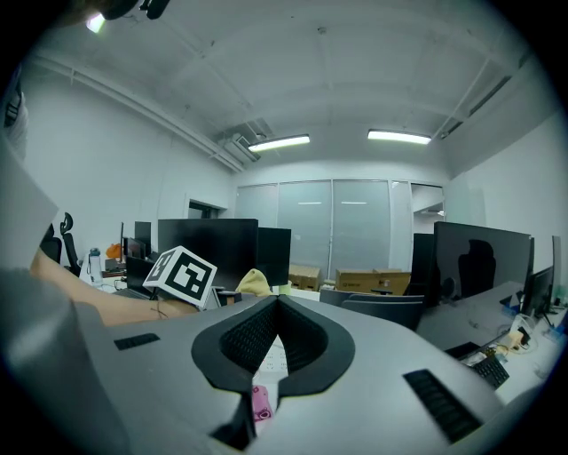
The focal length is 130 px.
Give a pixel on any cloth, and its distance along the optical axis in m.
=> column 252, row 283, 0.29 metres
